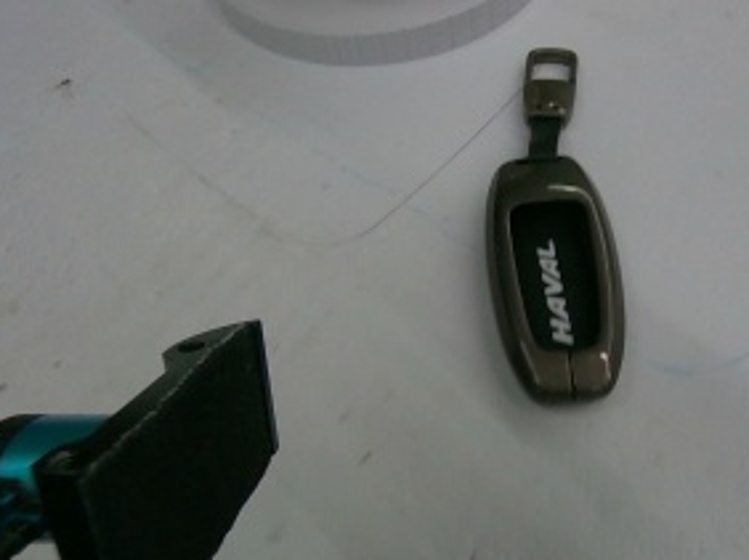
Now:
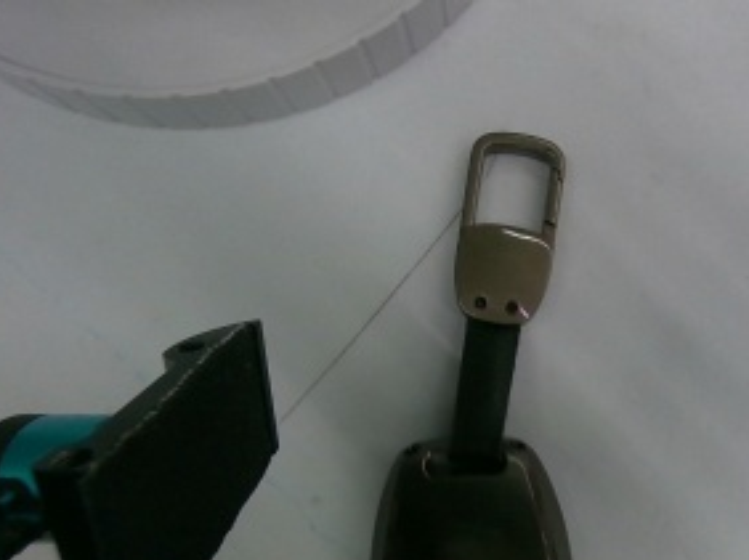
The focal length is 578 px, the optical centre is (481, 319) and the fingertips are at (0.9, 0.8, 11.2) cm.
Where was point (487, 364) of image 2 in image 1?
[545, 133]
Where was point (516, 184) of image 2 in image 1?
[553, 72]
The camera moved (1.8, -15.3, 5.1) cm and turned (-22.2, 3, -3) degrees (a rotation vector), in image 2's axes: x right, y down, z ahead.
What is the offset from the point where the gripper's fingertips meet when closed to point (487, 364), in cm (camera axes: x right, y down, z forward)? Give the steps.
Match in image 1: (545, 133)
Lens distortion: small
Corrected for the turn = (545, 133) rotated by (22.2, -3, 3) degrees = (545, -160)
Parallax in y = -160 - 364 = -524 px
Pixels from centre = -160 - 319 = -479 px
Depth = (focal length · move down - pixels from centre · move ahead) / parallax = (578 · (-15.3) - (-479) · 5.1) / (-524) = (-8843.4 - (-2442.9)) / (-524) = -6400.5 / (-524) = 12.2 cm
Right of the camera = (x - centre x) · depth / focal length = (487 - 481) · 12.2 / 578 = 0.1 cm
Down from the camera = (y - centre y) · depth / focal length = (364 - 319) · 12.2 / 578 = 0.9 cm
From the fingertips = (right, down, depth) - fingertips = (0.1, 0.9, 12.2) - (0.9, 0.8, 11.2) = (-0.8, 0.1, 1.0) cm
Between the fingers? maybe
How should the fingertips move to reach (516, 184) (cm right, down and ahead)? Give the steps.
Match in image 1: (553, 72)
Lens distortion: small
Corrected for the turn = (553, 72) rotated by (22.2, -3, 3) degrees = (563, -257)
Parallax in y = -257 - 184 = -441 px
Pixels from centre = -257 - 319 = -576 px
Depth = (focal length · move down - pixels from centre · move ahead) / parallax = (578 · (-15.3) - (-576) · 5.1) / (-441) = (-8843.4 - (-2937.6)) / (-441) = -5905.8 / (-441) = 13.4 cm
Right of the camera = (x - centre x) · depth / focal length = (516 - 481) · 13.4 / 578 = 0.8 cm
Down from the camera = (y - centre y) · depth / focal length = (184 - 319) · 13.4 / 578 = -3.1 cm
From the fingertips = (right, down, depth) - fingertips = (0.8, -3.1, 13.4) - (0.9, 0.8, 11.2) = (-0.1, -3.9, 2.2) cm
Between the fingers? no
